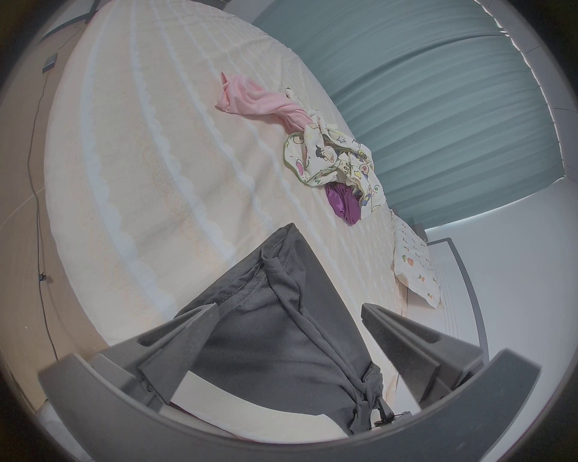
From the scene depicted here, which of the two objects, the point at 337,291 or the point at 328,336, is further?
the point at 337,291

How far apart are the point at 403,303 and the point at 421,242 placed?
0.56m

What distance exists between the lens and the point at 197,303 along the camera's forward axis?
11.8cm

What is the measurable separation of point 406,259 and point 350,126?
4.228 ft

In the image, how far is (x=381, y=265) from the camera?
559 millimetres

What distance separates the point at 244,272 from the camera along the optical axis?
0.534 feet

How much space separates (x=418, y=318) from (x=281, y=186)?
39.51 inches

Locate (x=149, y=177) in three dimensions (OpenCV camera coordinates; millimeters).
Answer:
(-135, -52, 116)

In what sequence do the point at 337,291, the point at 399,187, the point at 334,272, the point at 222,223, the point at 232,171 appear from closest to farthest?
1. the point at 222,223
2. the point at 232,171
3. the point at 337,291
4. the point at 334,272
5. the point at 399,187

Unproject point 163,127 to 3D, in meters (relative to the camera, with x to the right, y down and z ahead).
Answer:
(-0.146, -0.121, 0.132)

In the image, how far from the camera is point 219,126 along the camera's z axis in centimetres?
19.2

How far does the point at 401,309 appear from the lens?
2.308 feet

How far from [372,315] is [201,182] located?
194mm

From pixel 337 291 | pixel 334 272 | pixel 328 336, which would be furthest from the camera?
pixel 334 272

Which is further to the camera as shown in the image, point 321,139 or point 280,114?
point 321,139

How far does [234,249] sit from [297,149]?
0.847 ft

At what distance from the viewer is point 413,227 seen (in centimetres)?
132.6

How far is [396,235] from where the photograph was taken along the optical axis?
2.944ft

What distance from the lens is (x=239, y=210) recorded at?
0.18 metres

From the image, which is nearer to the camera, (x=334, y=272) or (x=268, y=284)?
(x=268, y=284)

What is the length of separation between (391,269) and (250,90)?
85.4 cm

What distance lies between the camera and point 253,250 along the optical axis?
0.19 meters

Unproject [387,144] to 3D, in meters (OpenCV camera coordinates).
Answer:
(0.924, -0.806, 1.192)
